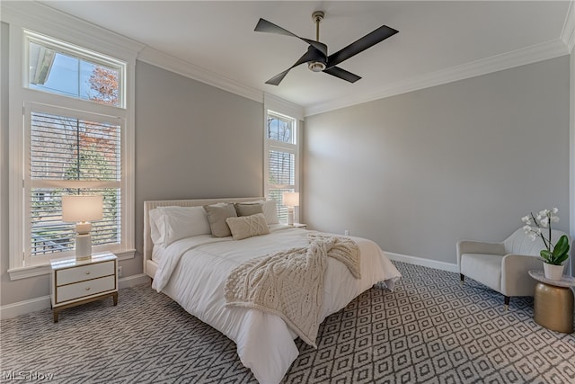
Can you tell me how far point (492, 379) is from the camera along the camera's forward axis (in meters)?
1.71

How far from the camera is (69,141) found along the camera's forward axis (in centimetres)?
275

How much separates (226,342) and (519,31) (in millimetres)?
4556

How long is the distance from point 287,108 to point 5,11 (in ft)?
13.2

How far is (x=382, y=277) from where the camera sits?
9.64 feet

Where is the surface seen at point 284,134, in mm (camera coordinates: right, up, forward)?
(-70, 1285, 5500)

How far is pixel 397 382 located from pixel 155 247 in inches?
113

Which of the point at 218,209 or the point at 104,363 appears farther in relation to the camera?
the point at 218,209

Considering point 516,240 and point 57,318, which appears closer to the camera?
point 57,318

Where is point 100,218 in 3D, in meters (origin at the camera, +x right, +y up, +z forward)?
(-1.93, -0.27, 2.53)

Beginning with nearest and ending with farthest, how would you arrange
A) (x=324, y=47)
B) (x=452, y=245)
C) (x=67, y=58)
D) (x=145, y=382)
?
(x=145, y=382) → (x=324, y=47) → (x=67, y=58) → (x=452, y=245)

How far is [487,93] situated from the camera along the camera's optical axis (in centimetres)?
357

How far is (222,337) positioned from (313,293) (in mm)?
921

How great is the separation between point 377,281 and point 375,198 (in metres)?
2.08

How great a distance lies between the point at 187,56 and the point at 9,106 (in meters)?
2.01

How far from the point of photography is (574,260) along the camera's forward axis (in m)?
2.83

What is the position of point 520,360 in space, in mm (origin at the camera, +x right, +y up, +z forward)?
(1799, -1296, 1898)

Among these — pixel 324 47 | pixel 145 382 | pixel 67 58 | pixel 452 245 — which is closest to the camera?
pixel 145 382

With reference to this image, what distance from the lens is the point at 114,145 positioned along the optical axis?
307 cm

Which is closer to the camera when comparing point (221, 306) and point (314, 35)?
point (221, 306)

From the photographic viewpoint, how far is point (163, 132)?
3.50 meters

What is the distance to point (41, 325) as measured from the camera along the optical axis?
7.60 ft

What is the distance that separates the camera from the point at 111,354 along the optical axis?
6.34 feet
